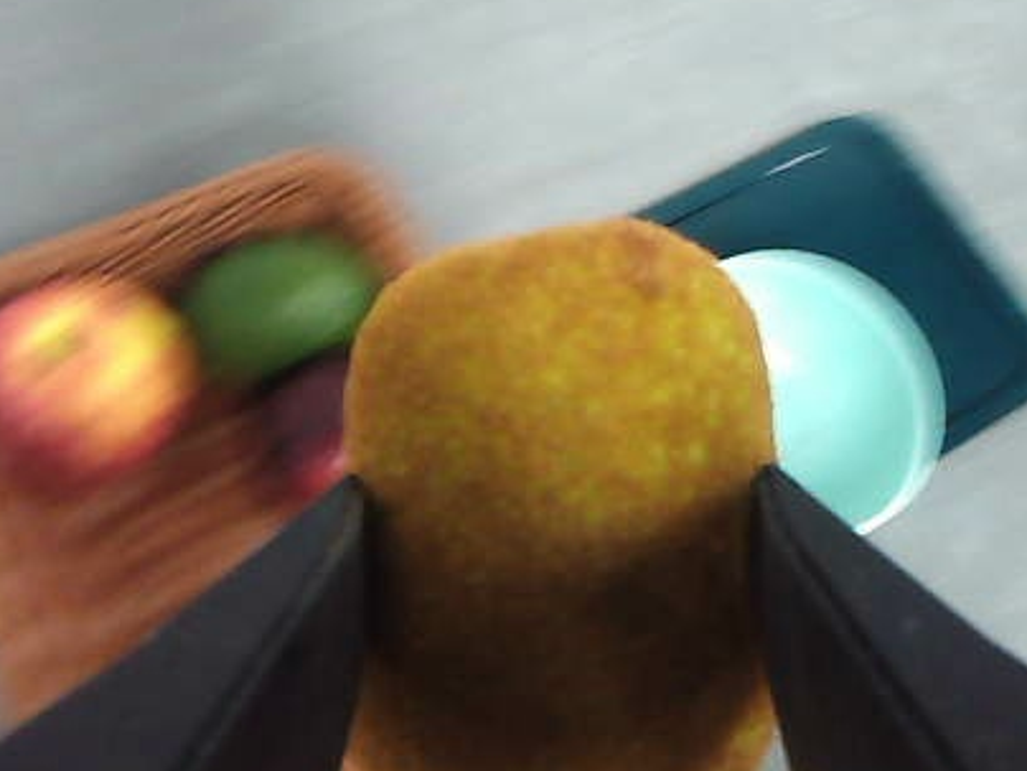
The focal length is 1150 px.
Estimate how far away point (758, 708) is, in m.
0.116
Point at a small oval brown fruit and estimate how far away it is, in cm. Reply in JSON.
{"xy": [560, 405], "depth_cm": 11.0}
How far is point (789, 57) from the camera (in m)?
0.607
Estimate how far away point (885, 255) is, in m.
0.561
